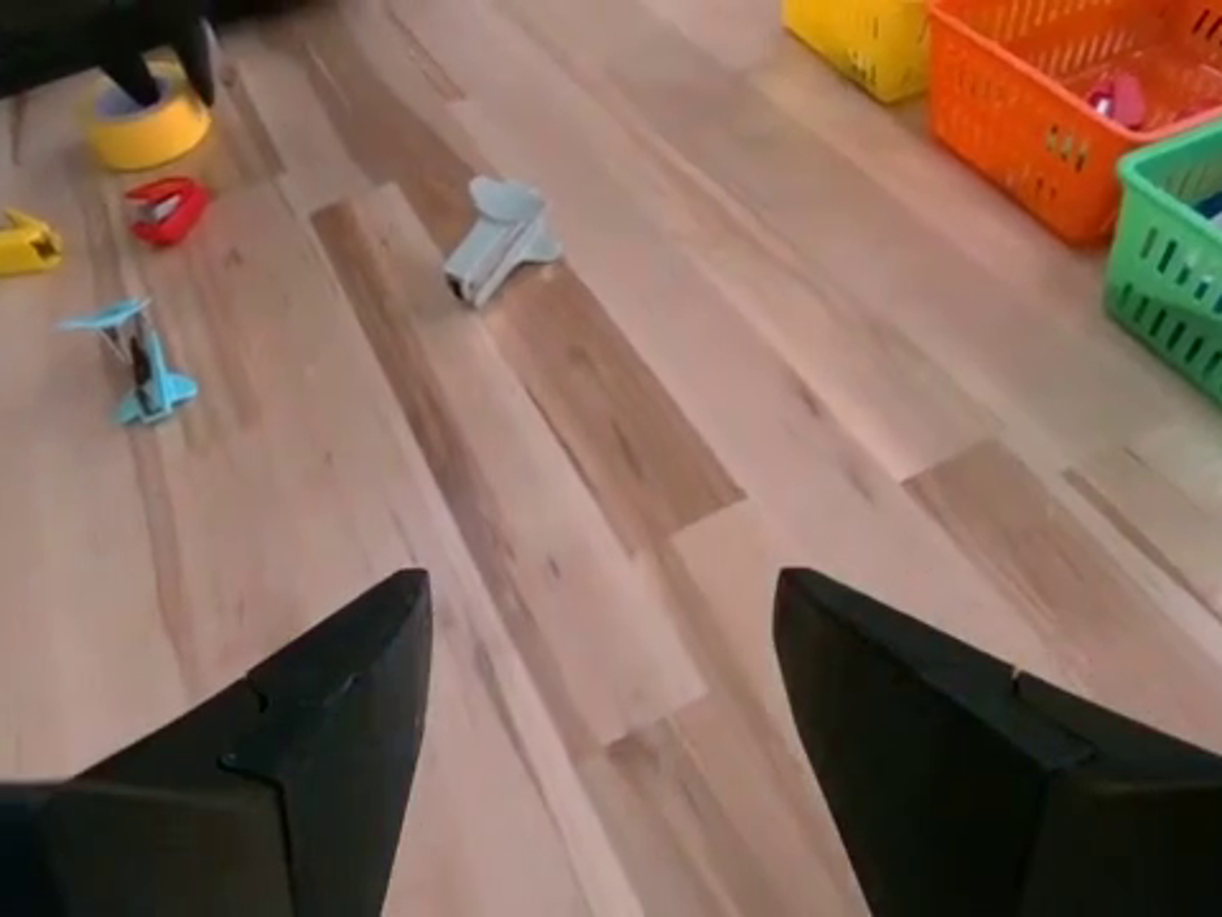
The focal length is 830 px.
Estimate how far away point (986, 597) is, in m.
0.24
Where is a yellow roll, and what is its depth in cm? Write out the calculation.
Location: (141, 138)
Opposite edges: (91, 136), (197, 101)
Size in pixels = sqrt((197 - 91)**2 + (136 - 101)**2) = 112 px
True size ~ 5.6 cm
Distance from the camera = focal length * true size / size in pixels = 830 * 5.6 / 112 = 41.5 cm
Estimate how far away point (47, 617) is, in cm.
27.2
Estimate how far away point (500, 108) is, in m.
0.42
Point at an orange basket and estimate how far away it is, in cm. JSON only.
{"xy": [1215, 54], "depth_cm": 35.5}
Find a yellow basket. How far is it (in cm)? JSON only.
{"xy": [874, 62], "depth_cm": 36.8}
